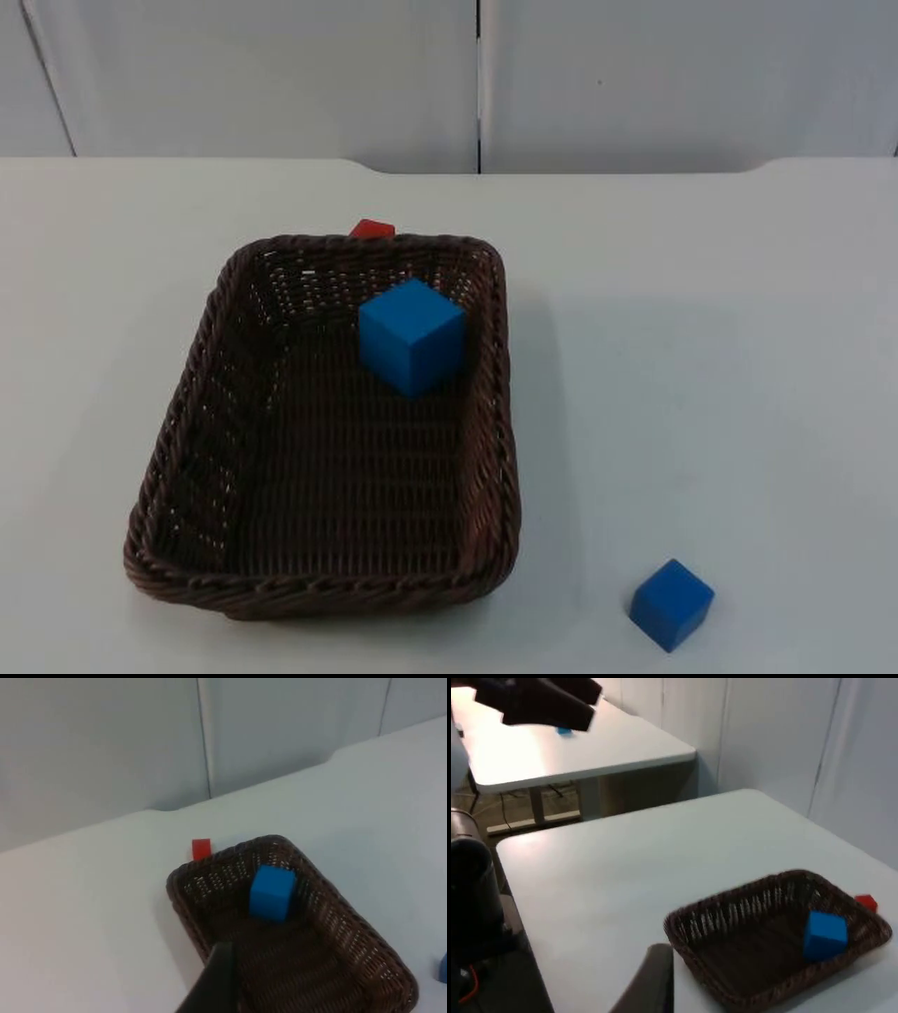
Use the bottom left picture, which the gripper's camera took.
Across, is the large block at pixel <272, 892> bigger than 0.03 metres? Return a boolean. true
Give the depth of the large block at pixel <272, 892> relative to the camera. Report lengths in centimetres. approximately 54.6 centimetres
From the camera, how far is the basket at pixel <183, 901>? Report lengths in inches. approximately 21.1 inches
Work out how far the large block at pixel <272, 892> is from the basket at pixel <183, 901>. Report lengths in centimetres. approximately 11.3 centimetres
